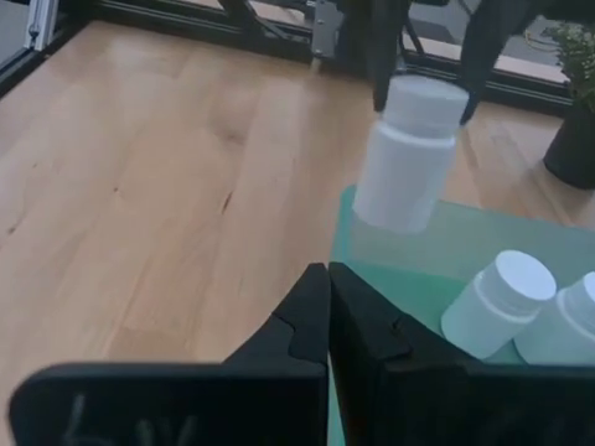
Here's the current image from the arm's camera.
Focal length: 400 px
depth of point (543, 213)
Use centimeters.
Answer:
40.7 centimeters
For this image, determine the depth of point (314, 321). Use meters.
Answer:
0.073 meters
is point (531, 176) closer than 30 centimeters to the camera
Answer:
no
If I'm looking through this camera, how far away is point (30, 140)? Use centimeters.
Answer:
33.5 centimeters
